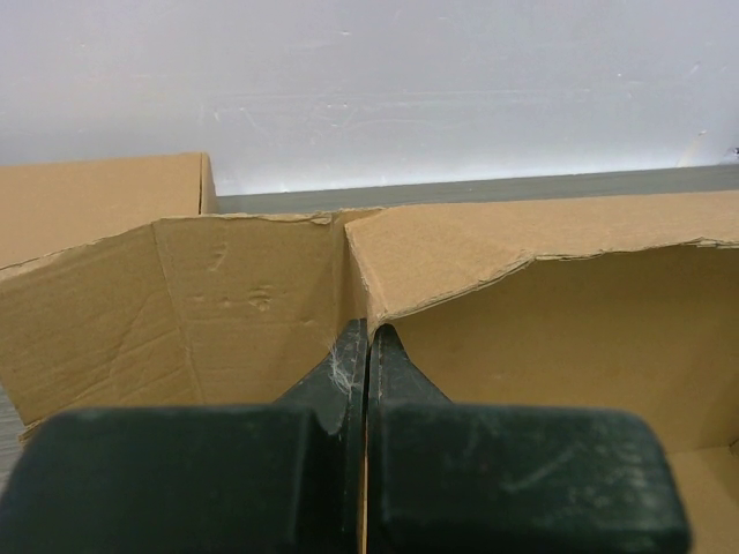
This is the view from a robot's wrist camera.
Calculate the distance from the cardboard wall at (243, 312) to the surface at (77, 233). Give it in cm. 22.1 centimeters.
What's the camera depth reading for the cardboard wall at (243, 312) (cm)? 19.3 centimeters.
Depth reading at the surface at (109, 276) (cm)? 16.5 centimeters.
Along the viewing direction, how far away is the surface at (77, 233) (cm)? 33.3 centimeters.
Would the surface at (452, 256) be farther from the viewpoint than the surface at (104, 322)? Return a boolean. False
